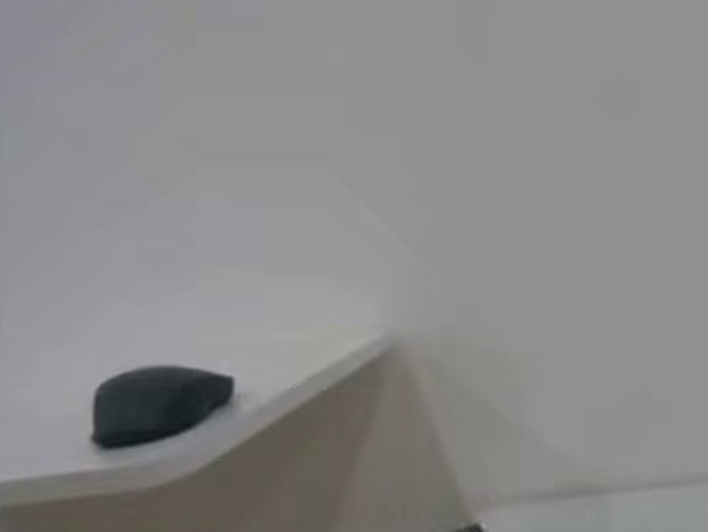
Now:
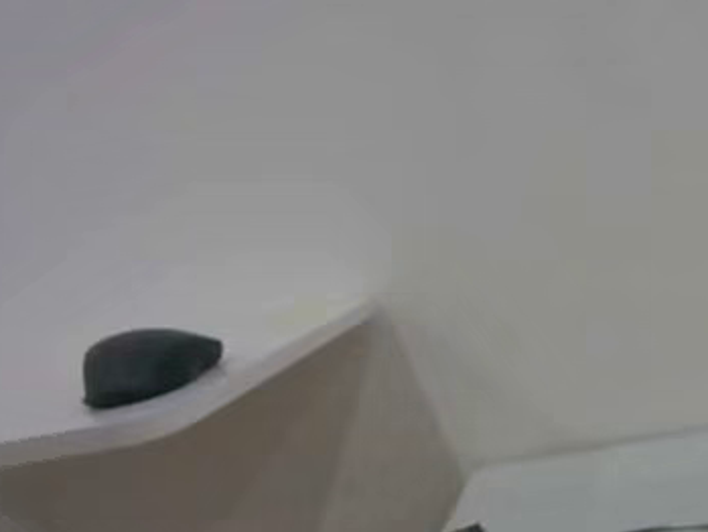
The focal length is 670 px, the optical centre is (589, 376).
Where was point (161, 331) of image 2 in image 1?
[171, 369]
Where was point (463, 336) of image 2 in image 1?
[478, 373]
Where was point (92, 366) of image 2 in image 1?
[101, 405]
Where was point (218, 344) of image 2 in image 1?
[229, 381]
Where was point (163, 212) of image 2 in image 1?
[184, 239]
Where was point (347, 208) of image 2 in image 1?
[368, 241]
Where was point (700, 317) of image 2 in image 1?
out of view
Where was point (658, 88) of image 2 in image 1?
[684, 134]
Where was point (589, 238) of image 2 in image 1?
[609, 280]
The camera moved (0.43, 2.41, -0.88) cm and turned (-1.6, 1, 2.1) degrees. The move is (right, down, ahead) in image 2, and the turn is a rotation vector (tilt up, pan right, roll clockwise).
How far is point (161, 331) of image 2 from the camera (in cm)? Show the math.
Match in image 1: (171, 369)
Lens distortion: small
With the camera's turn undone = (171, 369) rotated by (1.6, -1, -2.1) degrees = (154, 366)
Parallax in y = 366 - 331 = 35 px
Pixels from centre = 366 - 376 = -10 px
Depth = (focal length * move down - pixels from centre * move ahead) / parallax = (670 * 2.41 - (-10) * (-0.88)) / 35 = (1614.7 - 8.8) / 35 = 1605.9 / 35 = 45.9 cm
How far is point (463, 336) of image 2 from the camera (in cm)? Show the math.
Match in image 1: (478, 373)
Lens distortion: small
With the camera's turn undone = (478, 373) rotated by (1.6, -1, -2.1) degrees = (466, 359)
Parallax in y = 359 - 336 = 23 px
Pixels from centre = 359 - 376 = -17 px
Depth = (focal length * move down - pixels from centre * move ahead) / parallax = (670 * 2.41 - (-17) * (-0.88)) / 23 = (1614.7 - 14.96) / 23 = 1599.74 / 23 = 69.6 cm
